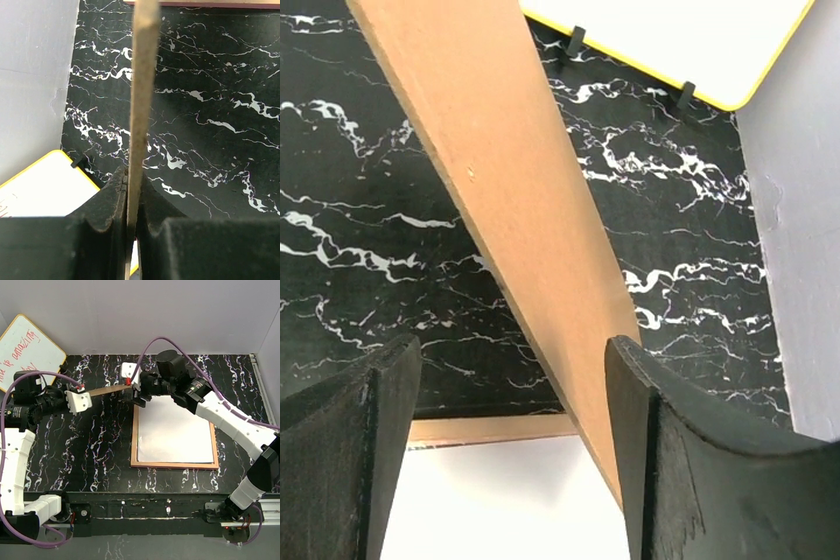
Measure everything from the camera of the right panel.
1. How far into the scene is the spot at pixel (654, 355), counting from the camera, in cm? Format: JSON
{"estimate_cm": 52.0}
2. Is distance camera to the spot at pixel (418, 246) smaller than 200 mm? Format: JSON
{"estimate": false}
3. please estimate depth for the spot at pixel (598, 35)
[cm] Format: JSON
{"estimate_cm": 55.9}
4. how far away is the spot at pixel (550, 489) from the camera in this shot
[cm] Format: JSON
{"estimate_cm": 43.3}
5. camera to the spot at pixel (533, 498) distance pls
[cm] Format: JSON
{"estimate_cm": 42.5}
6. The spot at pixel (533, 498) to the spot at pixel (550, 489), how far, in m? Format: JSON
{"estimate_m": 0.017}
